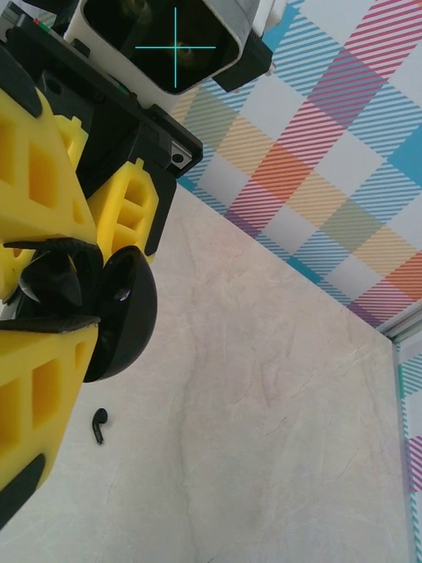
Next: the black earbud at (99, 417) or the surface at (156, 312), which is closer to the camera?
the surface at (156, 312)
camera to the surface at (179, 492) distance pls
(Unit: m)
0.344 metres
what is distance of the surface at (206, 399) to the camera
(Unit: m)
0.424 metres
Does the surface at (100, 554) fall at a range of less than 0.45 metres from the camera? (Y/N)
Y
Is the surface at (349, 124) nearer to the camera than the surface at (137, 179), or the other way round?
the surface at (137, 179)
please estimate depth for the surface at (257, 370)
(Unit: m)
0.495 metres
